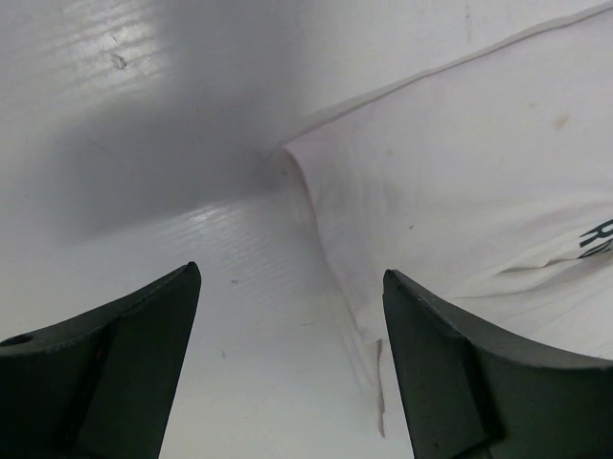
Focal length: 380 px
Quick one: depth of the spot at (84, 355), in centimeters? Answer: 7.4 centimeters
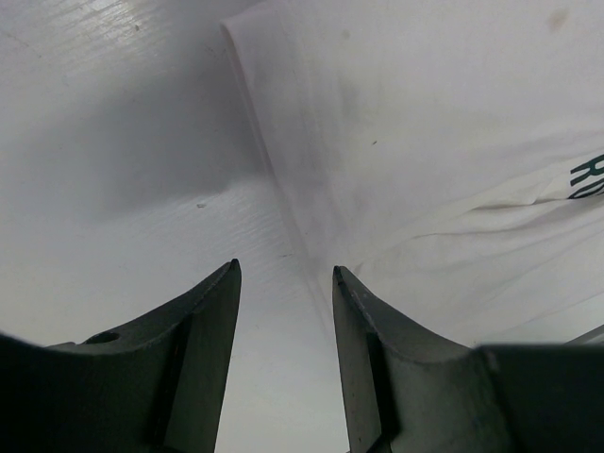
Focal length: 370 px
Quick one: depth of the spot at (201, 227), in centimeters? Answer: 18.9 centimeters
